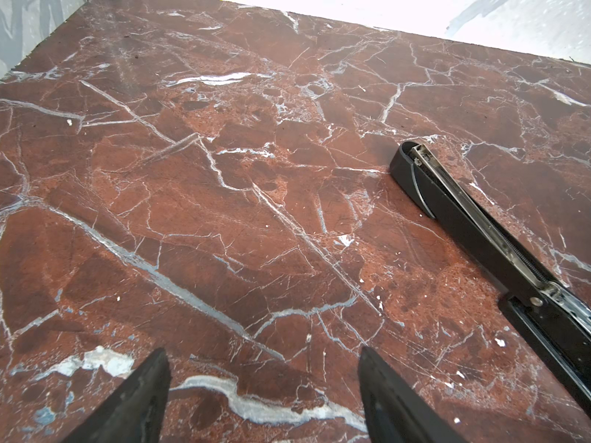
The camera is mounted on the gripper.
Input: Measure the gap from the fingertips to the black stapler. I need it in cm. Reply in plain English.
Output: Right now, the black stapler is 21.1 cm from the gripper tips.
